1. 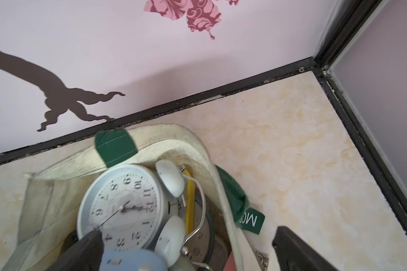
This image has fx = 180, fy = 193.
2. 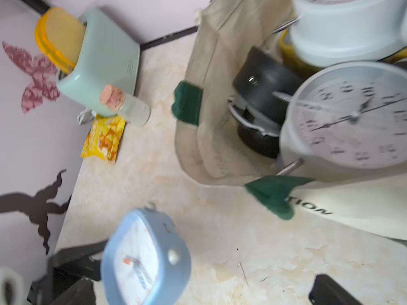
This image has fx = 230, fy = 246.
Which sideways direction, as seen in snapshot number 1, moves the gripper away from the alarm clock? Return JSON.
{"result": "right"}

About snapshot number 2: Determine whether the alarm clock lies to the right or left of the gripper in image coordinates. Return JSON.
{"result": "right"}

